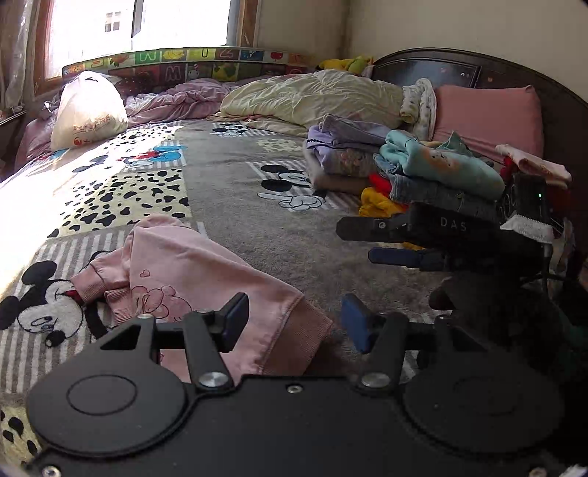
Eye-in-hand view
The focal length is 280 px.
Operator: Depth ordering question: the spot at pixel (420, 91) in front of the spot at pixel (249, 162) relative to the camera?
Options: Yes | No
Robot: No
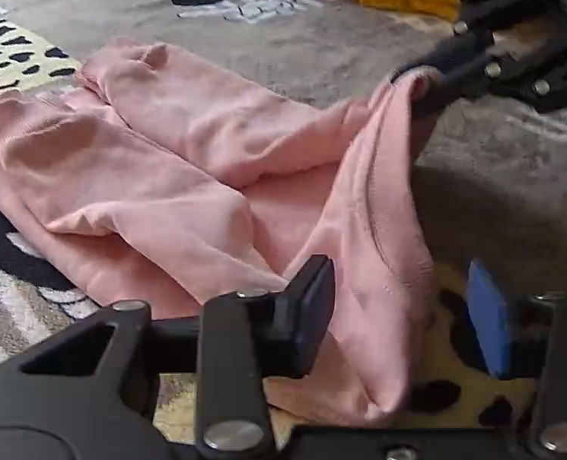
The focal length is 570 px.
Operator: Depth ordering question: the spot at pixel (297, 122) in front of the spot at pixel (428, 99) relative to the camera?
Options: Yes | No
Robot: No
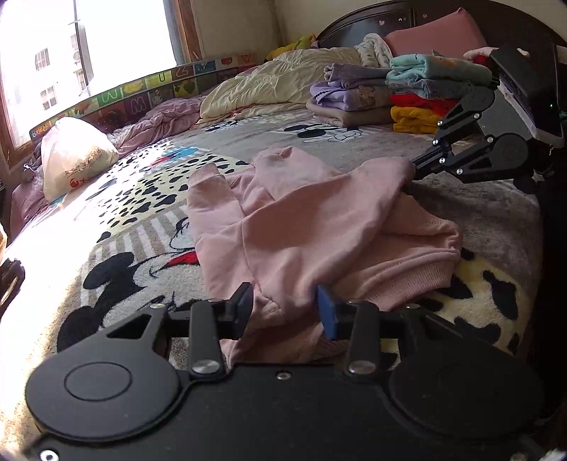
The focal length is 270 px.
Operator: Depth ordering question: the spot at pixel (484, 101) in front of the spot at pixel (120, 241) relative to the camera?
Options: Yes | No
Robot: Yes
